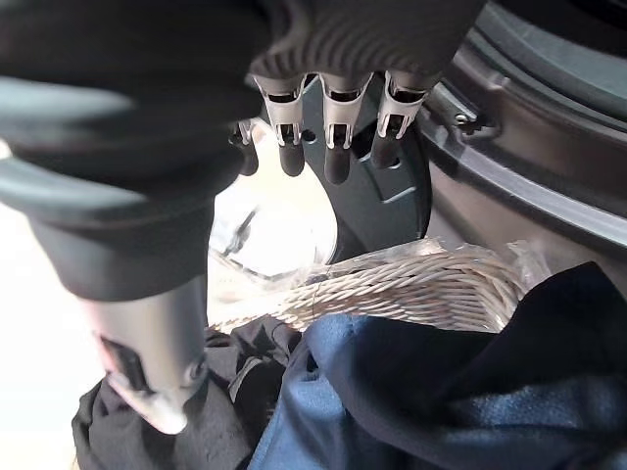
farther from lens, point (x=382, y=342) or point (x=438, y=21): point (x=382, y=342)
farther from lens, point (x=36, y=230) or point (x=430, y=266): point (x=430, y=266)
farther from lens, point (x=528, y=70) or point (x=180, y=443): point (x=180, y=443)
